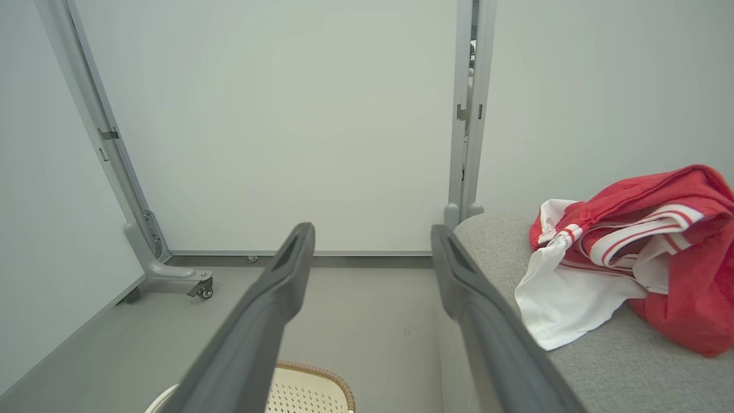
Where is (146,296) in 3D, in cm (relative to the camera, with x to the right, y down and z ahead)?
(-71.5, 29.1, 91.5)

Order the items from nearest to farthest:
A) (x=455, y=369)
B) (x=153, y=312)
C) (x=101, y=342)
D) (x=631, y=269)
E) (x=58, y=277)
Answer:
(x=631, y=269)
(x=455, y=369)
(x=58, y=277)
(x=101, y=342)
(x=153, y=312)

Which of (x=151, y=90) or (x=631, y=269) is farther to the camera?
(x=151, y=90)

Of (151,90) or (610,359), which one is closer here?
(610,359)

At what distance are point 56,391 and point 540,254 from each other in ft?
3.371

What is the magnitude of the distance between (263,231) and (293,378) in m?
0.529

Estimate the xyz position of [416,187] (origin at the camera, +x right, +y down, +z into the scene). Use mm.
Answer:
(138, -51, 822)

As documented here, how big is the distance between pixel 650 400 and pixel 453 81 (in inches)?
26.21

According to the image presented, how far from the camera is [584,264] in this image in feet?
1.034

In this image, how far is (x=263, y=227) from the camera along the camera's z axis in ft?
3.031

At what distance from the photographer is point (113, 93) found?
784 millimetres

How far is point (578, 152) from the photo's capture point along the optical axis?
0.734 meters

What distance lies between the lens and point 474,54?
67.8 cm

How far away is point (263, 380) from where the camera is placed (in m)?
0.065

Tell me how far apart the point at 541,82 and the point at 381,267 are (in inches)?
26.52

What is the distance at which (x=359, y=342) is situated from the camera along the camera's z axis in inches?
27.75

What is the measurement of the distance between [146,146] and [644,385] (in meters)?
1.123

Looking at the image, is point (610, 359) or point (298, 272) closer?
point (298, 272)

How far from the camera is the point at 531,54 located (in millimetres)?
661

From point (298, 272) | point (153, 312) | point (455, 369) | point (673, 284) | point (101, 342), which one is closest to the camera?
point (298, 272)

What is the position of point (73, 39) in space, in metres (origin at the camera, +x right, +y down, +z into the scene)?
(-0.753, -0.431, 0.694)

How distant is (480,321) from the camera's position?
0.234 ft

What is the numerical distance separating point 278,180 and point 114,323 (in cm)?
63.3
